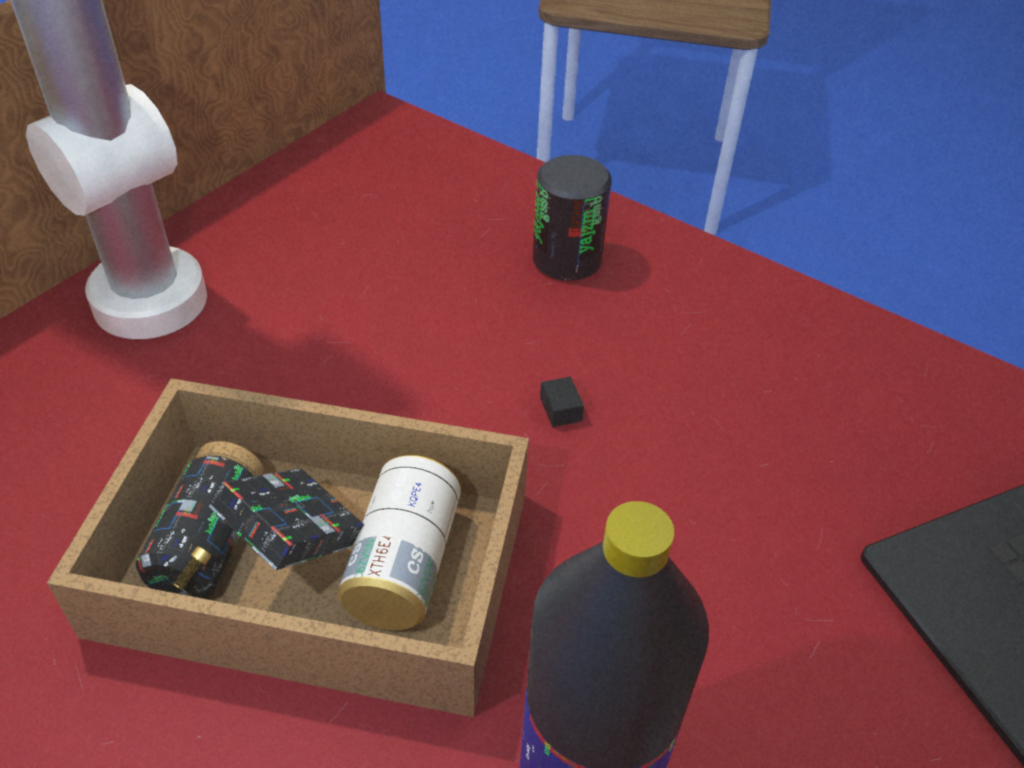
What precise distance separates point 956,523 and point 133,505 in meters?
0.661

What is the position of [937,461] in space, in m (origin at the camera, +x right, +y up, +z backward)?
(0.377, -0.069, -0.876)

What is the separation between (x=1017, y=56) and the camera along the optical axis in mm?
2764

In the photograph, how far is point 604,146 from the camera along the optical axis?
238.8 cm

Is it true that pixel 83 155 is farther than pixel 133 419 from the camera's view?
No

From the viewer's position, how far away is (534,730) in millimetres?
540

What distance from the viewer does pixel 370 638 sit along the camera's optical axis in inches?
25.86

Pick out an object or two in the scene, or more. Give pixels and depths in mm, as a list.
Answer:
- box (286, 517): 692 mm
- can (570, 217): 968 mm

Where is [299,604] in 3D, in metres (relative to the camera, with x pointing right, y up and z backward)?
(-0.162, -0.168, -0.754)

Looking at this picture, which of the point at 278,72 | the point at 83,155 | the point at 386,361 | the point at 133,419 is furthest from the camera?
the point at 278,72

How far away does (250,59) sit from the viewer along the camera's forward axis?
108.0cm

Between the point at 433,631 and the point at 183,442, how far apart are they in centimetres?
27.3

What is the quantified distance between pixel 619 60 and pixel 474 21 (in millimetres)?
446

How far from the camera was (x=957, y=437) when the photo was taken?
35.29 inches

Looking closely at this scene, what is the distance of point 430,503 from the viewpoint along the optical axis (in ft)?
2.458

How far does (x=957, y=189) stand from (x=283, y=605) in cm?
206.8

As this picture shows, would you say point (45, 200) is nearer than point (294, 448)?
No

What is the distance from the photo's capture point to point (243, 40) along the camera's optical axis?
106.0cm
